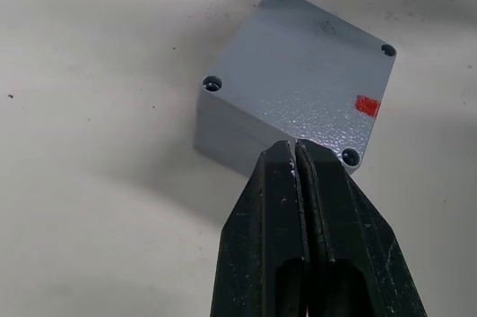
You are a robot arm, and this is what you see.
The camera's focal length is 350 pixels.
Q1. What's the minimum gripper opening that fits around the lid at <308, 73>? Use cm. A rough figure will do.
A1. 7 centimetres.

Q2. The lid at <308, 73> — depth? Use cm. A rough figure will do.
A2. 15 centimetres.

